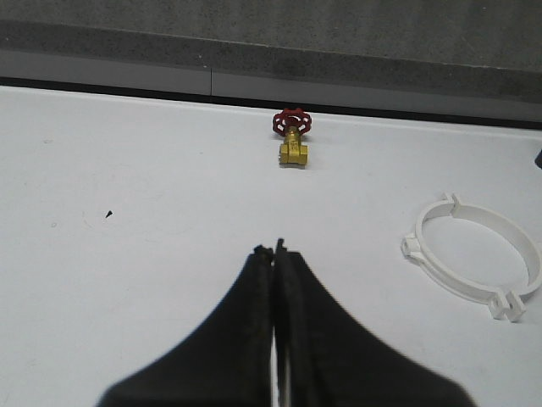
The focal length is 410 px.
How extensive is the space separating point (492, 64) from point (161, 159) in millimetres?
471

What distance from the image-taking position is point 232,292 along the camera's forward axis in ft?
0.324

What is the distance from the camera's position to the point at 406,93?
60.9cm

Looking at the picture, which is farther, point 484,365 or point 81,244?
point 81,244

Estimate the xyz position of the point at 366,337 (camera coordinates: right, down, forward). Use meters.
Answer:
(0.017, 0.028, 0.077)

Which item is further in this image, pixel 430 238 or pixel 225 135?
pixel 225 135

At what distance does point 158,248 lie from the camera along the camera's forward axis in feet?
1.342

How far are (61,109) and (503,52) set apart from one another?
23.89 inches

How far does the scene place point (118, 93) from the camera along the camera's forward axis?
60.1cm

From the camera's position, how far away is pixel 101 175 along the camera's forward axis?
0.476 metres

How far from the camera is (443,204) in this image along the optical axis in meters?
0.477

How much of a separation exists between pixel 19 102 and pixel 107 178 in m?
0.204

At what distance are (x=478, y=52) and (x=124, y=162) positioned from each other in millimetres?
493

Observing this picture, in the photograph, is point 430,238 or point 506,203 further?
point 506,203

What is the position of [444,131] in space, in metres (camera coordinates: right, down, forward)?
(0.258, -0.080, 0.625)

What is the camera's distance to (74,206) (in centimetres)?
43.7

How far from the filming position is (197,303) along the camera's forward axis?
36.9 centimetres

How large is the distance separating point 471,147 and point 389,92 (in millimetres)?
141

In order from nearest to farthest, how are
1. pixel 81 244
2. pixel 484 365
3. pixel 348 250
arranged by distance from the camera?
1. pixel 484 365
2. pixel 81 244
3. pixel 348 250

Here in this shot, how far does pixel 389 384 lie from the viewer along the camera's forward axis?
0.198 feet

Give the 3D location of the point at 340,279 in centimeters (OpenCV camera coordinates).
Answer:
(6.7, 9.2, 40.5)

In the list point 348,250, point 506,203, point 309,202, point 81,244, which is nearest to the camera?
point 81,244

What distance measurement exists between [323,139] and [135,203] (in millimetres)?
267
